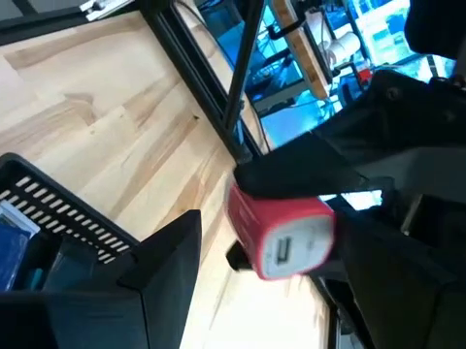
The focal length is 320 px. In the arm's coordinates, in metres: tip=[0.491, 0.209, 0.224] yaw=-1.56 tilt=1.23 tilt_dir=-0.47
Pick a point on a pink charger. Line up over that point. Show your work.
Pink charger: at (282, 227)
Where the gripper would land: (276, 225)
Offset right in the image ≈ -0.008 m
Offset up in the image ≈ -0.006 m
Image right, in the arm's axes = (cos(yaw), sin(yaw)) = (cos(-1.56), sin(-1.56)) = (0.011, -1.000)
Image up, in the arm's axes = (-sin(yaw), cos(yaw)) = (1.000, 0.011)
Move = offset right · image right + offset up · image up = -0.008 · (0.011, -1.000) + (-0.006) · (1.000, 0.011) = (-0.006, 0.008) m
New position = tip + move = (0.491, 0.209) + (-0.006, 0.008) = (0.485, 0.217) m
Length of the move = √((-0.006)² + 0.008²) = 0.010 m
Already lined up (within 0.02 m)? 0.010 < 0.02, so yes
